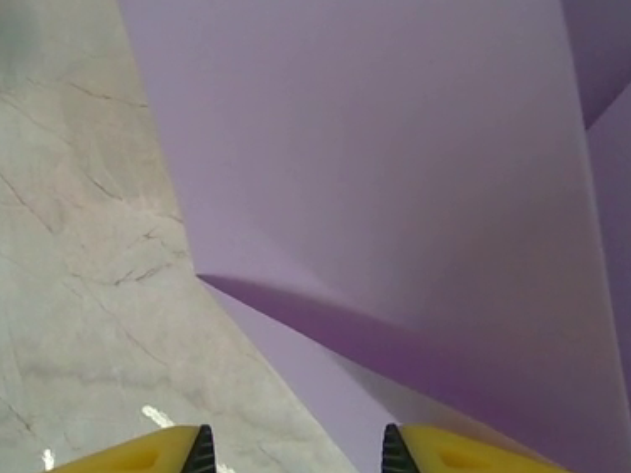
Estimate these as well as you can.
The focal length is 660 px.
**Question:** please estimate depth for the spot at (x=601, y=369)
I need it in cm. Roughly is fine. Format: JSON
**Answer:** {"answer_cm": 10}

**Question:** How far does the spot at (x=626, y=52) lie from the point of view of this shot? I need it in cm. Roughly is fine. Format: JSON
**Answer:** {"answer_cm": 10}

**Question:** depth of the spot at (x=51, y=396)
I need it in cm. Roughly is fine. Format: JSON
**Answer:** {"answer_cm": 20}

